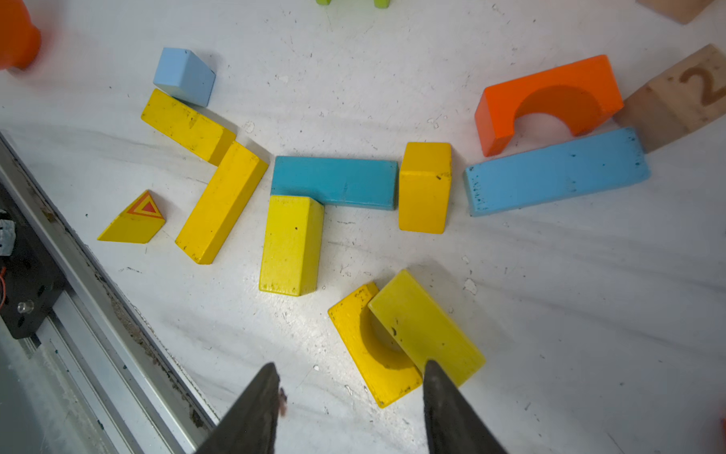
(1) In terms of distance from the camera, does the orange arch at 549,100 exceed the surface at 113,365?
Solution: nope
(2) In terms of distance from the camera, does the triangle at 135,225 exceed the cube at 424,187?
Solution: yep
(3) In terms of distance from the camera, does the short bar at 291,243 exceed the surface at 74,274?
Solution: nope
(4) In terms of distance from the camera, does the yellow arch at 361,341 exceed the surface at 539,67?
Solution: nope
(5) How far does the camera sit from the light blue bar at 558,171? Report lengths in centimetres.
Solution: Looks like 15.8 cm.
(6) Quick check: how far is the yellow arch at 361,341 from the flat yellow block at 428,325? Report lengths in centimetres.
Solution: That's roughly 3.9 cm.
